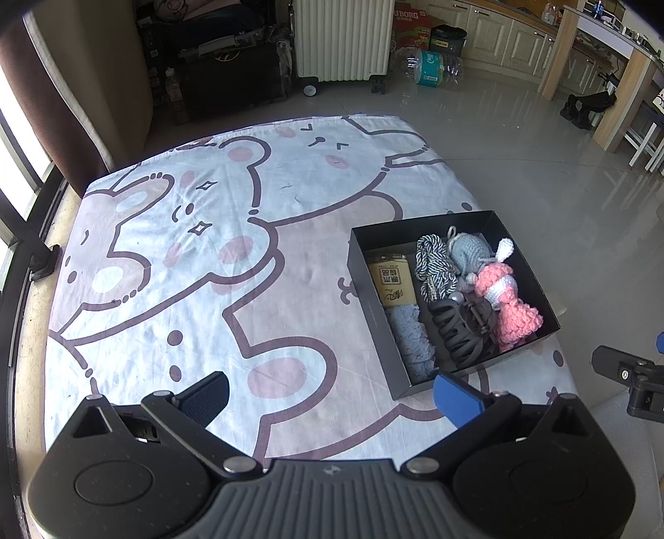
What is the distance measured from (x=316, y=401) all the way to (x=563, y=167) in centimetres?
122.2

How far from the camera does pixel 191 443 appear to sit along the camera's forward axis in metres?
0.065

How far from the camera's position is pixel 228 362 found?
31.5 centimetres

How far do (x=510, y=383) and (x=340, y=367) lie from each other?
0.201m

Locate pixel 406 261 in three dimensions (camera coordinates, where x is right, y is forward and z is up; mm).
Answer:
(87, 348, 47)

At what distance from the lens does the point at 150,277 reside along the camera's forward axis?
36.5cm

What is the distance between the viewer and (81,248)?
400 mm

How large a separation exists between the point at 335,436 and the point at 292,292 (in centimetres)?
16.7

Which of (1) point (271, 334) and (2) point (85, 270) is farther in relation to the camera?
(2) point (85, 270)

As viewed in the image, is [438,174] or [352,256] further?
[438,174]

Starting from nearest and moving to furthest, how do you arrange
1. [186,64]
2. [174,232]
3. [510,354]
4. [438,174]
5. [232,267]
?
1. [510,354]
2. [232,267]
3. [174,232]
4. [438,174]
5. [186,64]

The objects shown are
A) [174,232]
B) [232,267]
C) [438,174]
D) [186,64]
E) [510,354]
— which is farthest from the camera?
[186,64]

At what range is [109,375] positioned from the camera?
0.302 m

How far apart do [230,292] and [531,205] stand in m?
0.814

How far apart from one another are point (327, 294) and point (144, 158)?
851 millimetres

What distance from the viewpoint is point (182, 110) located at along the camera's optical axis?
811mm

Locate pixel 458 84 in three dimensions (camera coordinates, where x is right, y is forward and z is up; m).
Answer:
(0.567, 1.034, 0.965)

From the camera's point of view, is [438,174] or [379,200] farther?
[438,174]

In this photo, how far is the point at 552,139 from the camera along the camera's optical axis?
37.61 inches

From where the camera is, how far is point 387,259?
34.8 cm

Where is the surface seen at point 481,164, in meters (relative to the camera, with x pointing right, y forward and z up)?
(0.450, 0.779, 0.411)

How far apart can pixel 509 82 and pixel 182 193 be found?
6.440 ft

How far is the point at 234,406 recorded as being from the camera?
0.961 feet
